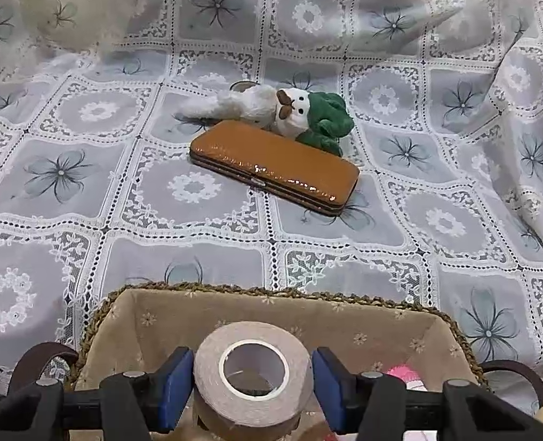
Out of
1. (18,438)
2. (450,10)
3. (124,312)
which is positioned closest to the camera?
(18,438)

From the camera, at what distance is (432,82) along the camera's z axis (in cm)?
52.9

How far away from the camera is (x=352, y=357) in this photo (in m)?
0.25

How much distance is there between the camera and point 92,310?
8.71 inches

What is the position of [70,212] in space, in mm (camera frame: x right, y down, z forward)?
(-151, -9, 275)

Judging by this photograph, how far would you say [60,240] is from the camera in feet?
0.82

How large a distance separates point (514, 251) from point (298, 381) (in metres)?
0.32

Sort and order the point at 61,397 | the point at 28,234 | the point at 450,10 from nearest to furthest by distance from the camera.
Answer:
1. the point at 61,397
2. the point at 28,234
3. the point at 450,10

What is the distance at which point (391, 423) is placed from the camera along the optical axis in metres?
0.07

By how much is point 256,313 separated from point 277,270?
0.04 m

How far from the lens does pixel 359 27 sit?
0.50 m

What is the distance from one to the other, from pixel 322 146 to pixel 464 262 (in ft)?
0.58

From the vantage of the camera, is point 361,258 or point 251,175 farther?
point 251,175

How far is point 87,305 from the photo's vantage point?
221 mm

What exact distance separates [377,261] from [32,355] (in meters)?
0.24

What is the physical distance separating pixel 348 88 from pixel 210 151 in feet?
0.96

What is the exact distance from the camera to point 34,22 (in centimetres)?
44.7

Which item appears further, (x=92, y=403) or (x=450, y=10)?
(x=450, y=10)

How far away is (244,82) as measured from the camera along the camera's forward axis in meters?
0.48

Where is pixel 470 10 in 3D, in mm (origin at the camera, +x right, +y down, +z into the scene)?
(289, -313, 471)

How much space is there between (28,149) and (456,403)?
38.2cm

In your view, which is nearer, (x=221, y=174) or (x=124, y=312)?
(x=124, y=312)

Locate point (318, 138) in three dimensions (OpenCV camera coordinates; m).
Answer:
(0.047, -0.082, 0.391)
